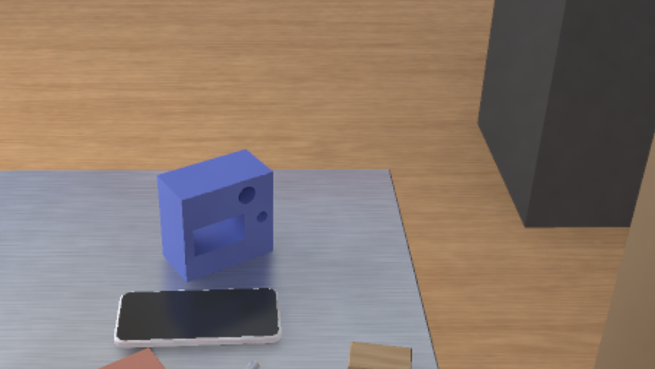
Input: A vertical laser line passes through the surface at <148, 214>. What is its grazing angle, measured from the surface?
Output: 90 degrees
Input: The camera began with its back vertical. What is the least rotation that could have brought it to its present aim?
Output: 31 degrees
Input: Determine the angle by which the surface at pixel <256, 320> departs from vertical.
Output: 90 degrees
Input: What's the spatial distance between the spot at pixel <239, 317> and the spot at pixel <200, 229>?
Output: 5 inches
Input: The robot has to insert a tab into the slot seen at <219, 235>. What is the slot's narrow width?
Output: 1 inch
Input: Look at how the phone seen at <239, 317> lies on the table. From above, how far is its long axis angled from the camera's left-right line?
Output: 6 degrees
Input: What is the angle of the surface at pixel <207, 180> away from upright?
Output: 90 degrees
